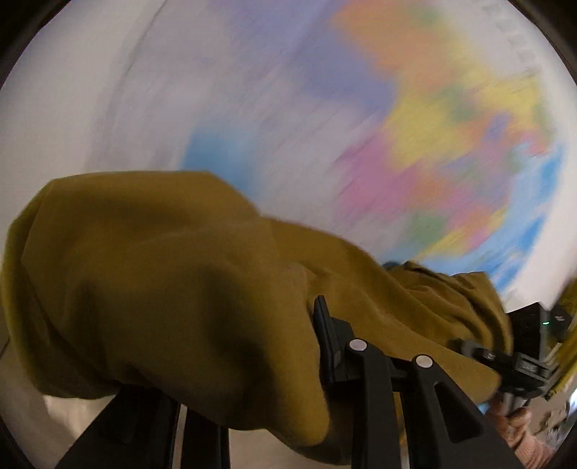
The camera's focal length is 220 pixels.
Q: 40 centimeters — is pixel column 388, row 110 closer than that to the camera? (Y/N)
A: Y
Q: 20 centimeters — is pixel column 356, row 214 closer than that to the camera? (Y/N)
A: N
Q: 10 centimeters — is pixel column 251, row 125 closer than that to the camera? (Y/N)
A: N
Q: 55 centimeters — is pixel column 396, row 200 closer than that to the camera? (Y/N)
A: Y
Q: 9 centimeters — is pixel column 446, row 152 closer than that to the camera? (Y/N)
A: N
